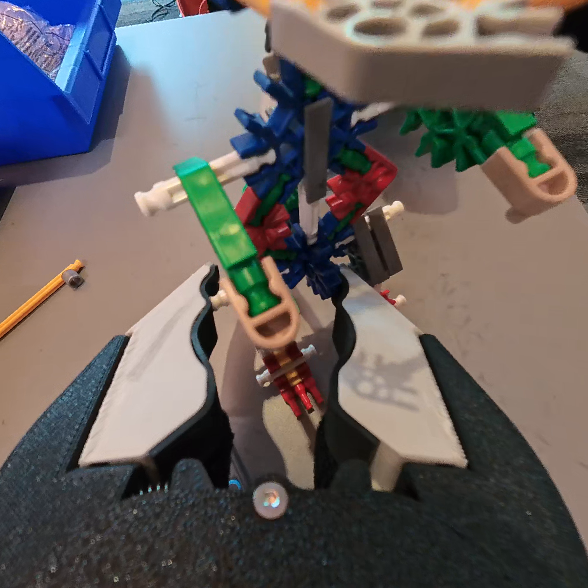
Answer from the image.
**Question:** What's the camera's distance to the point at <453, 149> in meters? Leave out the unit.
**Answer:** 0.070

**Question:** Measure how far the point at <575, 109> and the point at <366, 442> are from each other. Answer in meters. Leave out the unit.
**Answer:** 1.811

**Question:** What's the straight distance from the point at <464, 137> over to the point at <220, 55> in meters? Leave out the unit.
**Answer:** 0.350

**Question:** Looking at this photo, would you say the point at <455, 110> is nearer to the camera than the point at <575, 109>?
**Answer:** yes

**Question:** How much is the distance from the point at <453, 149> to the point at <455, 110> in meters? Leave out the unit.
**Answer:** 0.008

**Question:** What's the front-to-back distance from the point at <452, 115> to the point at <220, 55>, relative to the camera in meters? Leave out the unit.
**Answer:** 0.255

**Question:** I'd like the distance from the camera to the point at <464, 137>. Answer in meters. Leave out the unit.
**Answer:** 0.066

